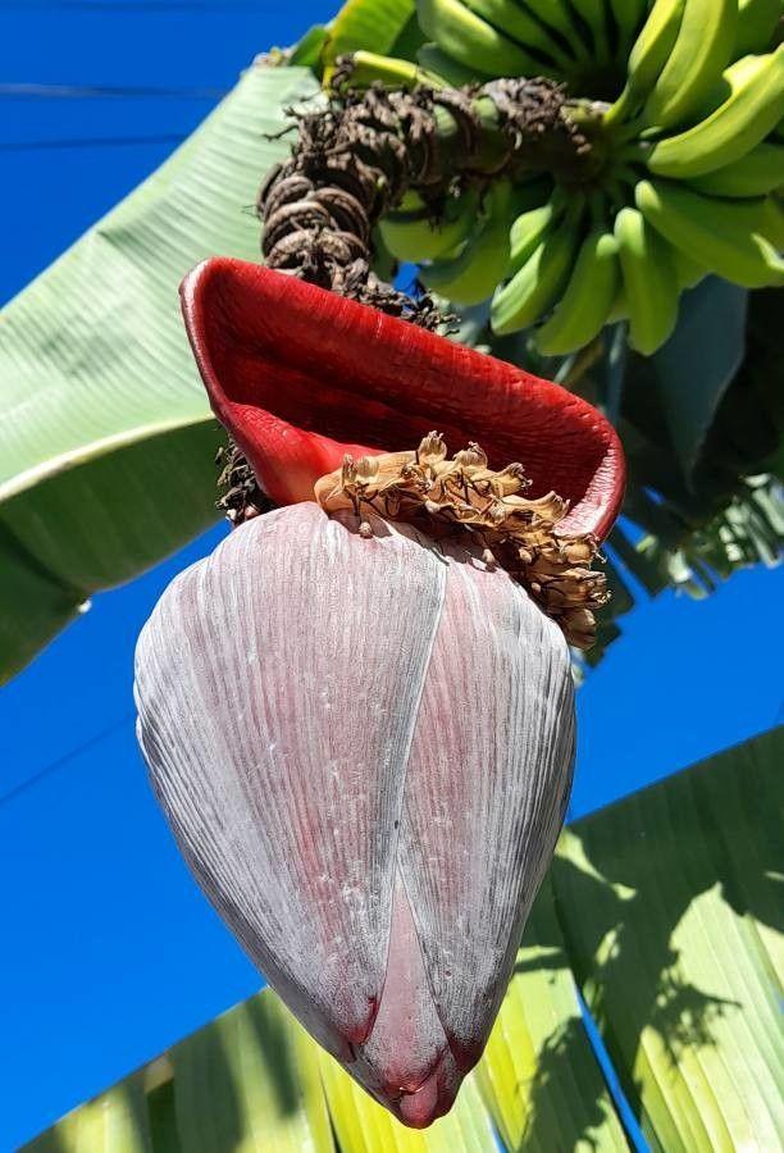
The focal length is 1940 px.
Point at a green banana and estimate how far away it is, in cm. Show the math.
Position in the image: (646, 281)
Endpoints: (634, 209), (656, 349)
Size in pixels = √((656 - 634)² + (349 - 209)²) = 142 px
Physical size ≈ 10.0 cm
Distance = focal length × physical size / size in pixels = 1940 × 10.0 / 142 = 136.6 cm
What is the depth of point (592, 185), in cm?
136.8
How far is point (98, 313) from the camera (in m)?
1.617
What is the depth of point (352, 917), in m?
0.866
